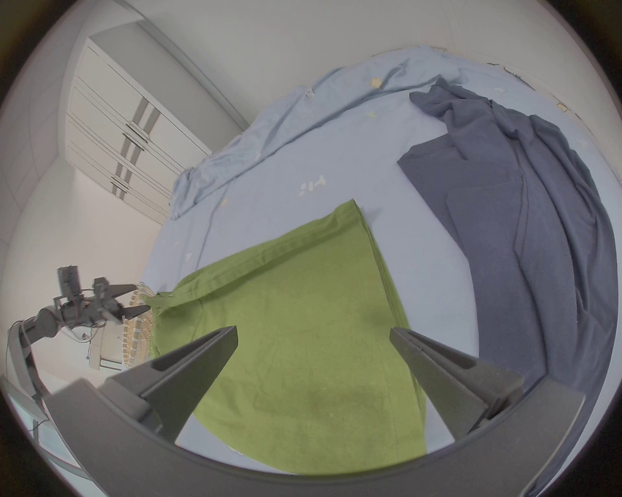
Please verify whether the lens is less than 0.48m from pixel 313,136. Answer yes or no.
yes

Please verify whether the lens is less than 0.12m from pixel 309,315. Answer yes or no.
no

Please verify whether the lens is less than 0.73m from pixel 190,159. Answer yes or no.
no

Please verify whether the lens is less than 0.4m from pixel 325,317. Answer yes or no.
yes

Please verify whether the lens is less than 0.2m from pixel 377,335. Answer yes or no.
yes

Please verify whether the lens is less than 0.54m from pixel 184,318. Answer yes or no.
yes

